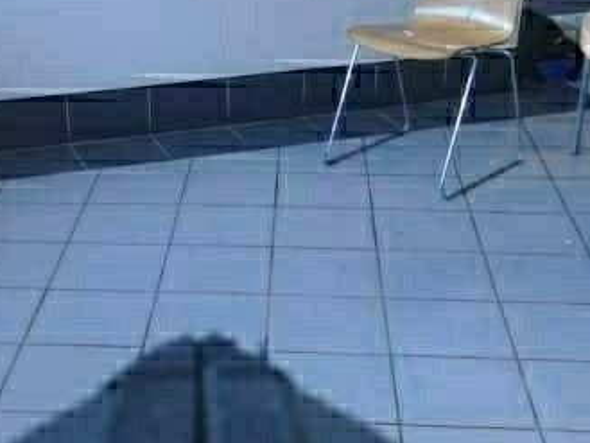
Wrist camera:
| point (13, 350) depth (from camera) (m) | 2.5 |
| point (355, 174) / point (81, 316) distance (m) | 1.0 |
| camera depth of point (81, 316) (m) | 2.6 |
| estimated 3D distance, point (13, 350) to point (151, 142) (m) | 1.2 |
| point (149, 142) range from camera (m) | 3.6 |
| farther from viewpoint point (409, 420) vs point (355, 174) | point (355, 174) |
